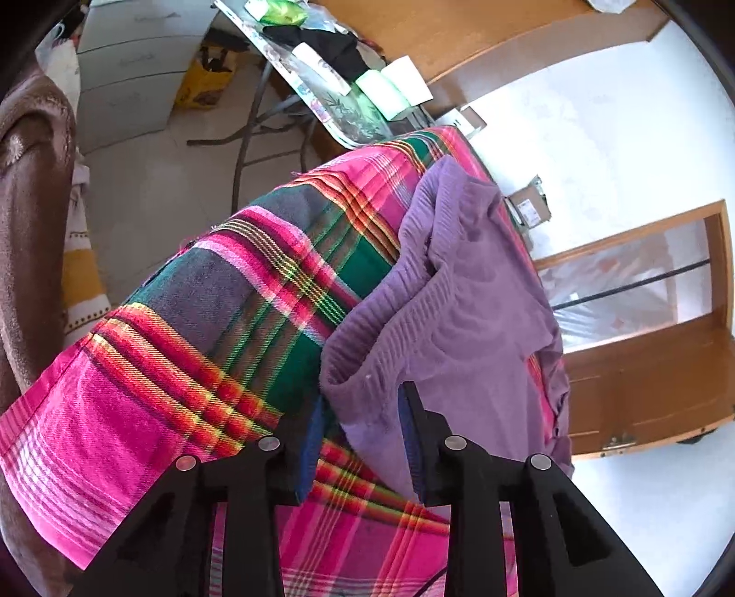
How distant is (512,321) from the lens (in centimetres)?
30.8

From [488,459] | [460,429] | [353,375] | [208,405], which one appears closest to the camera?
[488,459]

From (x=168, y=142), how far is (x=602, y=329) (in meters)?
2.624

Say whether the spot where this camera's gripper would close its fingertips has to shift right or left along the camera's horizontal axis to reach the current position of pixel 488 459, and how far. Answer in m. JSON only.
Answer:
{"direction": "right", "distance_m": 0.036}

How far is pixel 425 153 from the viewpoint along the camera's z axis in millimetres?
277

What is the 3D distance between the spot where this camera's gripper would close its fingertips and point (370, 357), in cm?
1.5

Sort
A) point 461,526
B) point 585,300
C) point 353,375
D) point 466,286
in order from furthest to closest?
point 585,300 → point 466,286 → point 353,375 → point 461,526

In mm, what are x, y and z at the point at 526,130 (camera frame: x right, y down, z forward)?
(820, -945, 1050)

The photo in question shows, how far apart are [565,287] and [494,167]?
0.951 metres

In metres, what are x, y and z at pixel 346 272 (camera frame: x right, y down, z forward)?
(-0.011, -0.024, 0.157)

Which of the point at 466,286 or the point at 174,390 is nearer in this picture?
the point at 174,390

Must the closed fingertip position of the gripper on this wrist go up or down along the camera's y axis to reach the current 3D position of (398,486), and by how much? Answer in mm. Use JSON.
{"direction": "down", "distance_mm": 64}

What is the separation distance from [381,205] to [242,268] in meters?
0.120

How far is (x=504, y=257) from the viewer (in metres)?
0.344

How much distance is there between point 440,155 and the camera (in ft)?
1.022

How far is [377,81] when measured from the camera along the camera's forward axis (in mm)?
470

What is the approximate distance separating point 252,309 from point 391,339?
71 mm

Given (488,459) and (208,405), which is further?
(208,405)

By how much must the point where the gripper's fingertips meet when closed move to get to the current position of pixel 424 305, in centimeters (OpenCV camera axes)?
(3.5, -4.1, 3.5)

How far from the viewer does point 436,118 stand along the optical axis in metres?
1.204

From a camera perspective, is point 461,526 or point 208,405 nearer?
point 461,526

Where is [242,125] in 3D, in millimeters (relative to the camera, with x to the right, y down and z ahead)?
(-511, -784, 901)

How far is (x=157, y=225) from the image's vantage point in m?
0.644

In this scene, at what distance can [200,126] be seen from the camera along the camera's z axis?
30.08 inches

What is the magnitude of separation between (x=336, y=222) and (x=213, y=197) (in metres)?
0.860

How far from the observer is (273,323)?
0.392 ft

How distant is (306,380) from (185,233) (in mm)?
827
